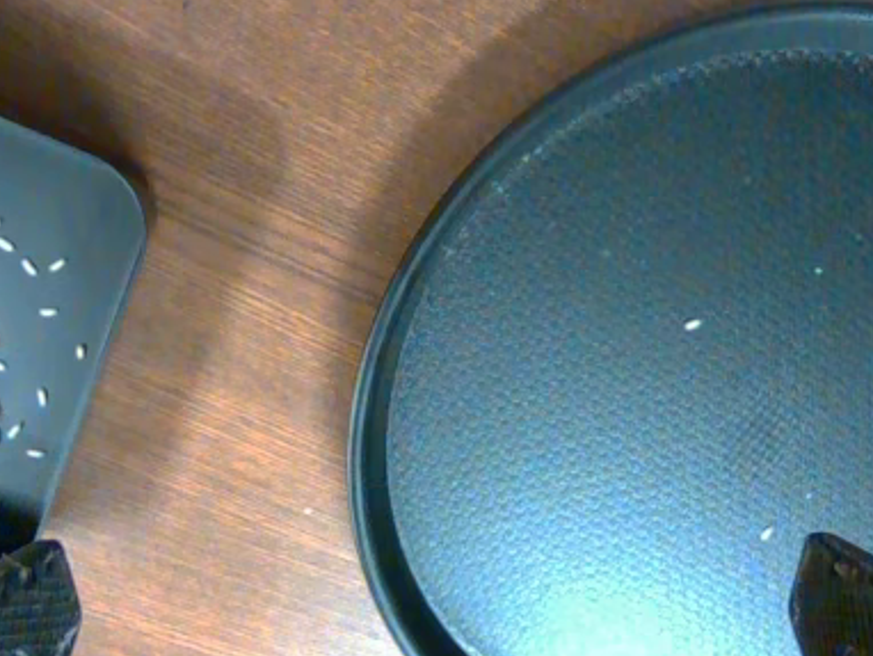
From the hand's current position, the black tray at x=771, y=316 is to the right.
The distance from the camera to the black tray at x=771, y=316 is 32.1 centimeters.
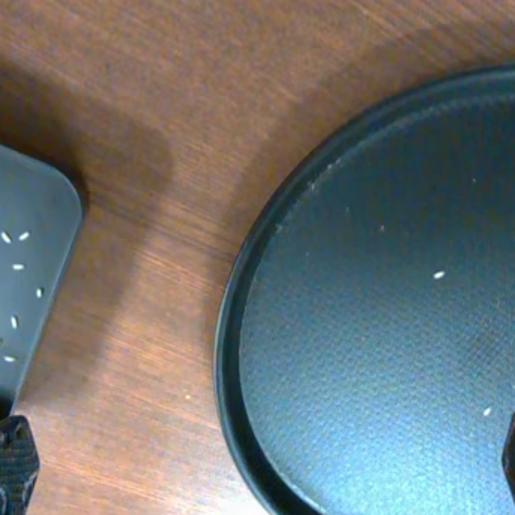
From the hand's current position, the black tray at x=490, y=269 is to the right.
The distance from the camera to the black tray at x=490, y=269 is 32.1 centimeters.
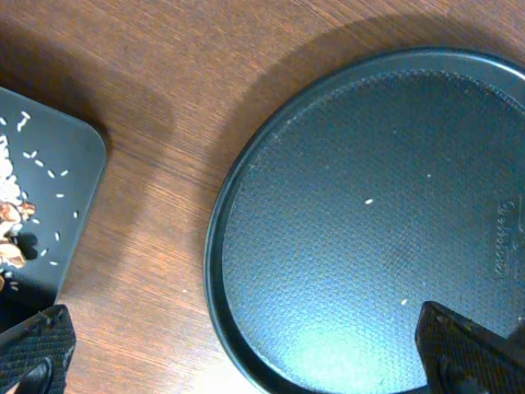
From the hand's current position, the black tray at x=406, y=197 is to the right.
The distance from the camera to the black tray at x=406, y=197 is 32.1 centimeters.
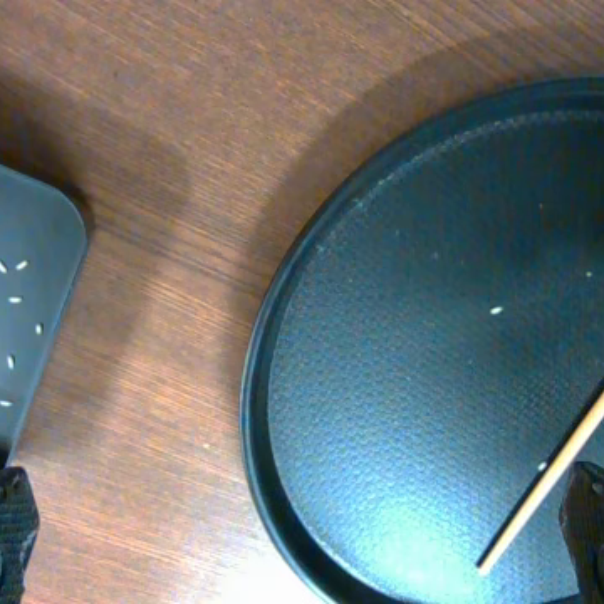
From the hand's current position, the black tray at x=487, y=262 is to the right.
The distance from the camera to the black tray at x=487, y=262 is 31.1 centimeters.
